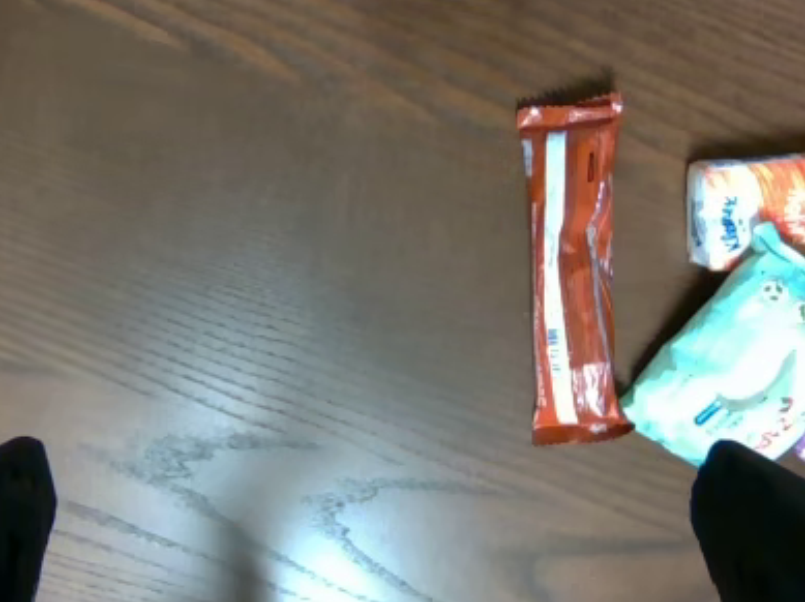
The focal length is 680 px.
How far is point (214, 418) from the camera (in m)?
0.362
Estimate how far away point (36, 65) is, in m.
0.344
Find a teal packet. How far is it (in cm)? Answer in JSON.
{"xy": [735, 383], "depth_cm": 32.7}
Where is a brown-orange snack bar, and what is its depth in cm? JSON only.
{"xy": [570, 133], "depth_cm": 33.6}
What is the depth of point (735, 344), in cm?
32.6
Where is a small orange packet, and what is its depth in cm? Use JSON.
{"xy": [791, 189], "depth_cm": 32.6}
